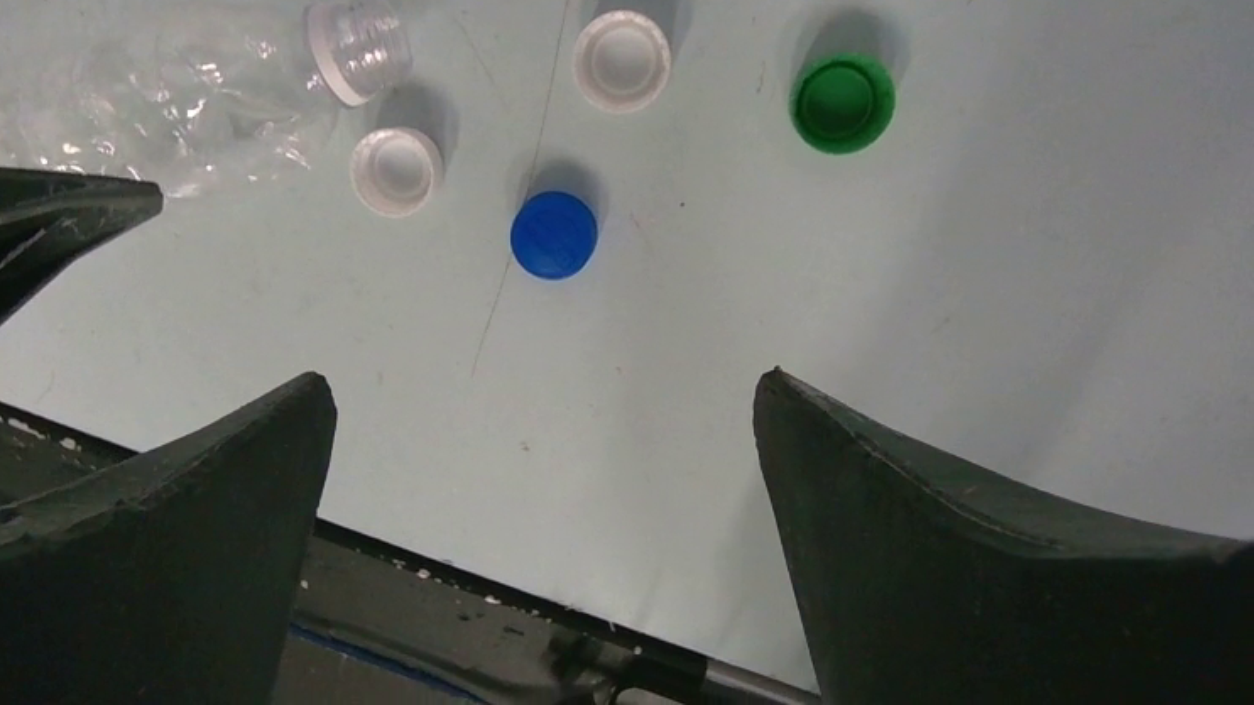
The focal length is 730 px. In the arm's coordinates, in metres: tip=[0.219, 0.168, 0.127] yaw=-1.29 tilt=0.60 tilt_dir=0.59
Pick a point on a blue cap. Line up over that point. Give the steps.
Blue cap: pixel (555, 224)
Spot straight below the gripper: (612, 247)
Error right in the picture ≈ -0.019 m
Error up in the picture ≈ 0.011 m
Picture right, in the arm's axes = (cos(yaw), sin(yaw)) = (cos(-1.29), sin(-1.29)) = (0.277, -0.961)
Picture up, in the arm's axes = (-sin(yaw), cos(yaw)) = (0.961, 0.277)
Move = error right · picture right + error up · picture up = -0.019 · (0.277, -0.961) + 0.011 · (0.961, 0.277) = (0.005, 0.021) m
Target = tip + move = (0.219, 0.168) + (0.005, 0.021) = (0.224, 0.189) m
Distance to move = √(0.005² + 0.021²) = 0.022 m
Lined up to begin with (within 0.02 m)? 0.022 ≥ 0.02, so no
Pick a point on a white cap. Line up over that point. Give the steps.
White cap: pixel (624, 53)
Spot straight below the gripper: (612, 247)
Error right in the picture ≈ 0.004 m
Error up in the picture ≈ 0.067 m
Picture right, in the arm's axes = (cos(yaw), sin(yaw)) = (cos(-1.29), sin(-1.29)) = (0.277, -0.961)
Picture up, in the arm's axes = (-sin(yaw), cos(yaw)) = (0.961, 0.277)
Move = error right · picture right + error up · picture up = 0.004 · (0.277, -0.961) + 0.067 · (0.961, 0.277) = (0.065, 0.015) m
Target = tip + move = (0.219, 0.168) + (0.065, 0.015) = (0.284, 0.183) m
Distance to move = √(0.065² + 0.015²) = 0.067 m
Lined up to begin with (within 0.02 m)? 0.067 ≥ 0.02, so no
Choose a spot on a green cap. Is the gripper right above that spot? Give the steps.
Green cap: pixel (844, 97)
Spot straight below the gripper: (612, 247)
Error right in the picture ≈ 0.073 m
Error up in the picture ≈ 0.053 m
Picture right, in the arm's axes = (cos(yaw), sin(yaw)) = (cos(-1.29), sin(-1.29)) = (0.277, -0.961)
Picture up, in the arm's axes = (-sin(yaw), cos(yaw)) = (0.961, 0.277)
Move = error right · picture right + error up · picture up = 0.073 · (0.277, -0.961) + 0.053 · (0.961, 0.277) = (0.071, -0.055) m
Target = tip + move = (0.219, 0.168) + (0.071, -0.055) = (0.290, 0.113) m
Distance to move = √(0.071² + (-0.055)²) = 0.090 m
Lined up (within 0.02 m)? 0.090 ≥ 0.02, so no
